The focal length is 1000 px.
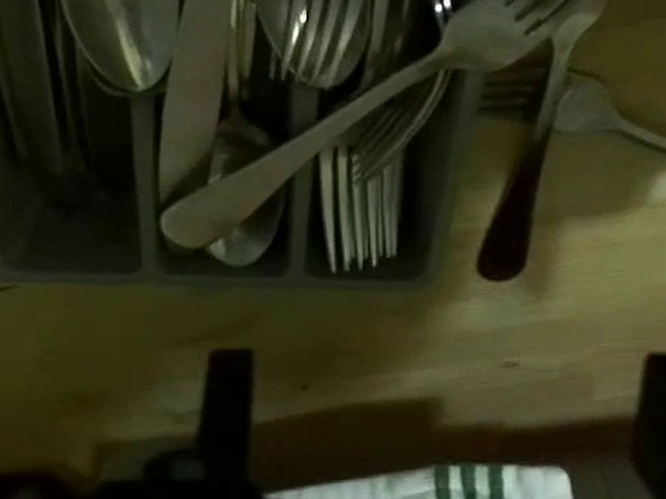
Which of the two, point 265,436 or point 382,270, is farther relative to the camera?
point 265,436

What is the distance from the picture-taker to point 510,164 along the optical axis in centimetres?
44.3

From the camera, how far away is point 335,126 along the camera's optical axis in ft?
1.281

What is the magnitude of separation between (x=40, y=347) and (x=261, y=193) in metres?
0.178

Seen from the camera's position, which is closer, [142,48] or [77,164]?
[142,48]

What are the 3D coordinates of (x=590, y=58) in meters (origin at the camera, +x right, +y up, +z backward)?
(0.100, 0.075, -0.407)

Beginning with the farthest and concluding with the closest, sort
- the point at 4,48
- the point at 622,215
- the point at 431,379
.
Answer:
1. the point at 431,379
2. the point at 622,215
3. the point at 4,48

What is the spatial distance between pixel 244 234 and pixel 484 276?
0.132 metres

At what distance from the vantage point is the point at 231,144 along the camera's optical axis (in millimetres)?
398

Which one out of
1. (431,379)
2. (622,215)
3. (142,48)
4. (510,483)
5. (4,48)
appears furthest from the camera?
(431,379)

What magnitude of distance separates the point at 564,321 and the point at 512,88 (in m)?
0.152

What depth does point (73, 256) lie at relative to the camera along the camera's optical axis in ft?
1.388

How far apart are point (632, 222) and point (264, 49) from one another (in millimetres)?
197

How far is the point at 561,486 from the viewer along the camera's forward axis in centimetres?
40.8

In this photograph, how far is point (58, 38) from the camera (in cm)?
36.8

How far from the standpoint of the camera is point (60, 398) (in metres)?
0.541

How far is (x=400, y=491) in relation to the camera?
418mm

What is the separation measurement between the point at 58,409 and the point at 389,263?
228mm

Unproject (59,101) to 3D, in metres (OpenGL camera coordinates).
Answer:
(-0.109, 0.059, -0.393)

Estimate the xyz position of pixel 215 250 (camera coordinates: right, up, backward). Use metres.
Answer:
(-0.050, -0.001, -0.423)

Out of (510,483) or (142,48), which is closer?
(142,48)

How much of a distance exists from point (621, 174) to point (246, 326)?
192 mm

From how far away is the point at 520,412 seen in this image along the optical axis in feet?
1.846
